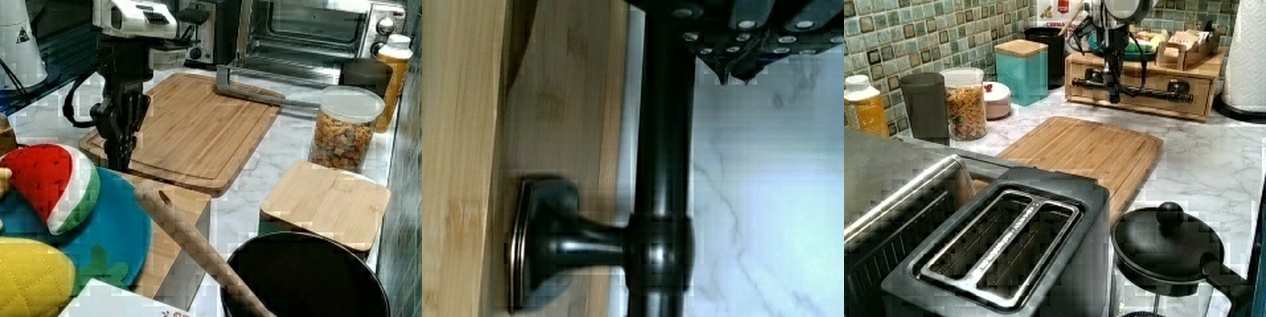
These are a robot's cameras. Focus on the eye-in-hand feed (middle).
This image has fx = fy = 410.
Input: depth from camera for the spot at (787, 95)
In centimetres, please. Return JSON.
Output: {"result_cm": 20.7}
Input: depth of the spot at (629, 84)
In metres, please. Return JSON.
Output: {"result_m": 0.224}
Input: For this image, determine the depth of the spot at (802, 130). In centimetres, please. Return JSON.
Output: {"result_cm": 20.3}
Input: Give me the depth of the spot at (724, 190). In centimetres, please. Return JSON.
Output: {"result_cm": 21.3}
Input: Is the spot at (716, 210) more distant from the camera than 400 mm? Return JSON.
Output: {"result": false}
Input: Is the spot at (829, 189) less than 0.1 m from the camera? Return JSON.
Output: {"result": false}
